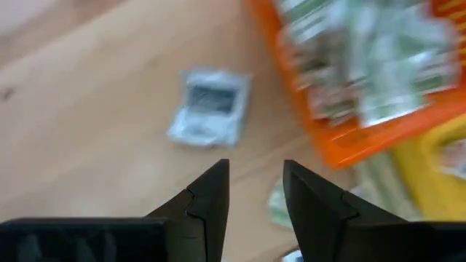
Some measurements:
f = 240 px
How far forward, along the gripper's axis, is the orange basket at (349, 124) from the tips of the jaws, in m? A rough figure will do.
0.04
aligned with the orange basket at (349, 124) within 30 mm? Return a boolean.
False
